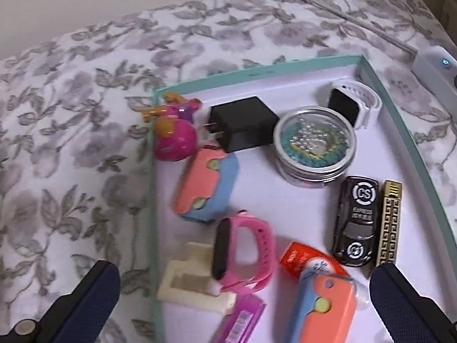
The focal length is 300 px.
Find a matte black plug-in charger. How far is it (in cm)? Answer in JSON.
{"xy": [240, 124], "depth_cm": 24.6}
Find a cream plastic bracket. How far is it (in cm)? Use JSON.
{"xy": [188, 283], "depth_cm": 20.3}
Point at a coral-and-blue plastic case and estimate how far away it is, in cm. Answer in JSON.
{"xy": [205, 190], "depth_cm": 24.6}
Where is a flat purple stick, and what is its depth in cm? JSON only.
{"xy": [232, 342], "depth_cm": 19.3}
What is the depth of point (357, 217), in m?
0.21
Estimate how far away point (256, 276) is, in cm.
21.0
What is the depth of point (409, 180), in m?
0.24
